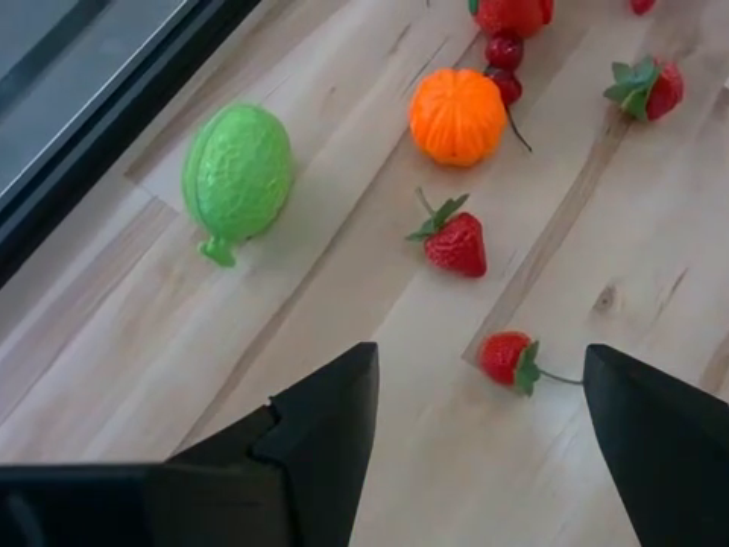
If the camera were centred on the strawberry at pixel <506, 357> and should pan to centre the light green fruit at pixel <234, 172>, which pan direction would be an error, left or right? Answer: right
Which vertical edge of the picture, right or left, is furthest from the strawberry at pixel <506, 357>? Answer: left
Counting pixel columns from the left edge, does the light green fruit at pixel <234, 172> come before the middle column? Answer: yes
